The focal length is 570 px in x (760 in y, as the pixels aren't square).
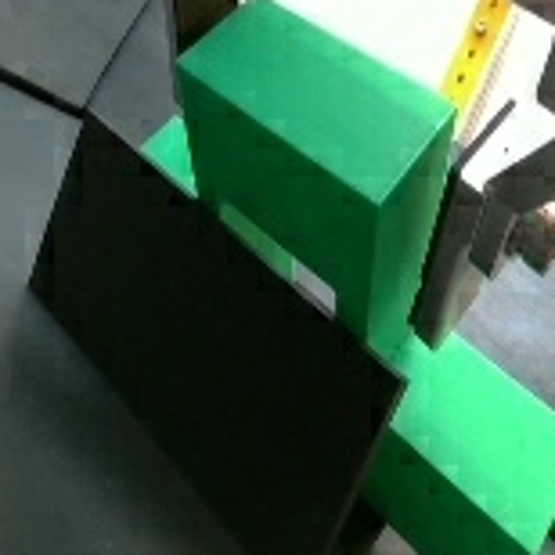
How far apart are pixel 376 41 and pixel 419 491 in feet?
1.704

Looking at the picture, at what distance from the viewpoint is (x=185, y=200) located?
15.9 centimetres

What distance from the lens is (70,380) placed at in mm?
156

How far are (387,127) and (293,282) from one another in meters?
0.038

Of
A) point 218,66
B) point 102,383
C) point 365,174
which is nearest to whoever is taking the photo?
point 365,174

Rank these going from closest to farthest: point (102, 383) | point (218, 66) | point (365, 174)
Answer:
1. point (365, 174)
2. point (218, 66)
3. point (102, 383)

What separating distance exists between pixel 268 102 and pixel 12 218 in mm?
145

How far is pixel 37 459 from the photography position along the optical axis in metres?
0.123

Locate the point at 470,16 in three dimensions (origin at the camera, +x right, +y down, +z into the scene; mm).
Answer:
(183, -186, 538)

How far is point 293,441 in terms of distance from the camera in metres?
0.138

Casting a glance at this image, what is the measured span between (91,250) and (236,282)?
0.176 ft

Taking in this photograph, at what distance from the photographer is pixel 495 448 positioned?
0.143 m

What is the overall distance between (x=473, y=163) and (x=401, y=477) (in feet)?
0.218

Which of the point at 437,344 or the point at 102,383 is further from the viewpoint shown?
the point at 102,383

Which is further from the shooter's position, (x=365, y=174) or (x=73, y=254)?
(x=73, y=254)

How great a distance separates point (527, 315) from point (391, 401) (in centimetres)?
29.8

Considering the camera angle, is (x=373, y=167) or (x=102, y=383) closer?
(x=373, y=167)

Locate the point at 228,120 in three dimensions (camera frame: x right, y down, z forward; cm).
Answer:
(-1.1, -2.8, 13.4)

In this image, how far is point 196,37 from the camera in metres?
0.201

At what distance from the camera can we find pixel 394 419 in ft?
0.492

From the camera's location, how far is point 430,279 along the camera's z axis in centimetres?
14.4

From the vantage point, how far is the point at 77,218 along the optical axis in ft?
0.584

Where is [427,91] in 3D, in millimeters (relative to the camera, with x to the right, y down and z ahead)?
(33, -31, 126)
